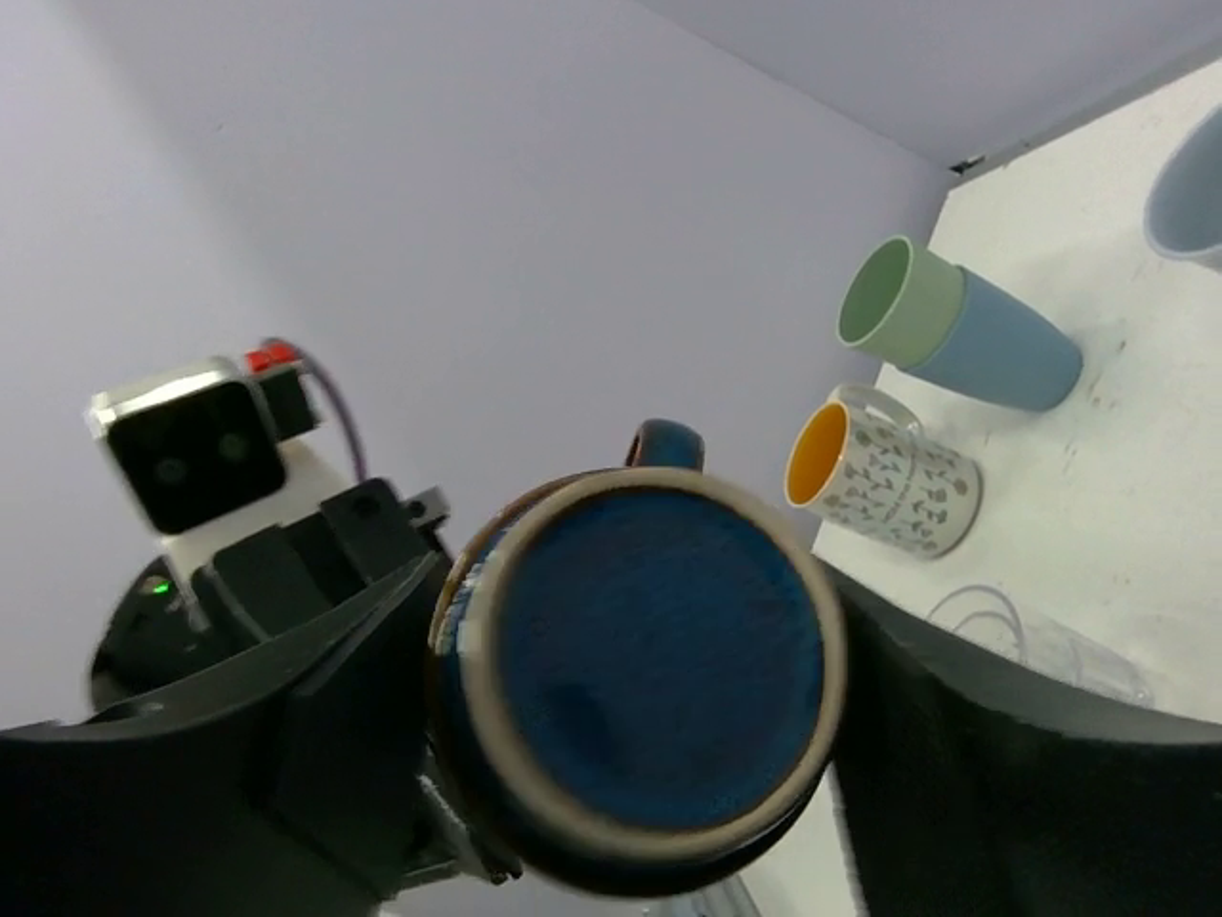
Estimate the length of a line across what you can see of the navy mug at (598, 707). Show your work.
Actual span ≈ 5.9 cm
Edge pixels: (468, 809), (802, 548)
Span in the image = √((802 - 468)² + (809 - 548)²) = 424 px
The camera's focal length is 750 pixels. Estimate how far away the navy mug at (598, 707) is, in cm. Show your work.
Depth = focal length × actual span / span in the image = 750 × 5.9 / 424 = 10.4 cm
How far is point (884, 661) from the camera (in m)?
0.11
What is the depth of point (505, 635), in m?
0.10
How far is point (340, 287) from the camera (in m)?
0.71
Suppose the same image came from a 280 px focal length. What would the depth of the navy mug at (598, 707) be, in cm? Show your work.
Depth = focal length × actual span / span in the image = 280 × 5.9 / 424 = 3.9 cm
